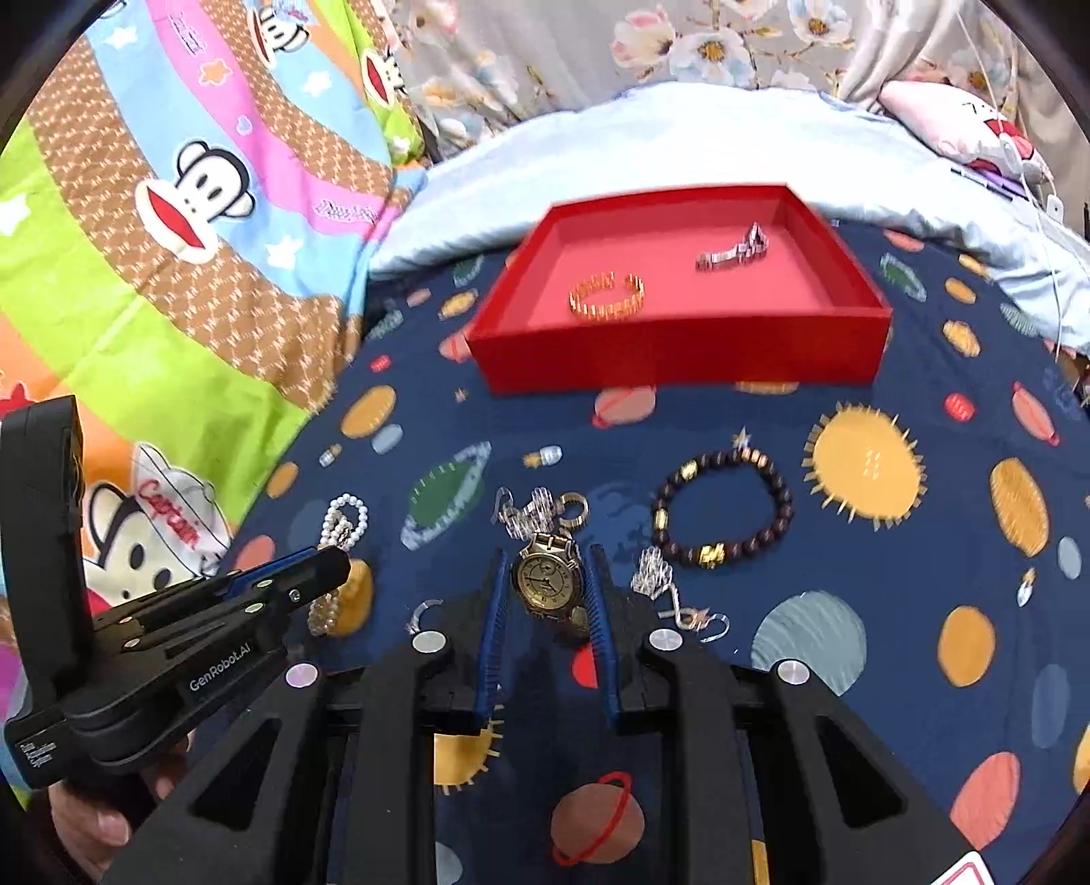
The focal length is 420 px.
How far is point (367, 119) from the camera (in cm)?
58.7
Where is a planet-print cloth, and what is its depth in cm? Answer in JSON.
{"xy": [898, 576], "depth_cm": 12.8}
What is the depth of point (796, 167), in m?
0.355
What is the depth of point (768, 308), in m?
0.251
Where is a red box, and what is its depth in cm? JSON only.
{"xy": [804, 314], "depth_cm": 16.9}
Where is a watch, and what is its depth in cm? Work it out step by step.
Location: (546, 572)
Edge pixels: (544, 534), (551, 620)
Size in the image = √((551 - 544)² + (620 - 534)²) = 86 px
Physical size ≈ 2.6 cm
Distance = focal length · physical size / size in the image = 420 · 2.6 / 86 = 12.7 cm
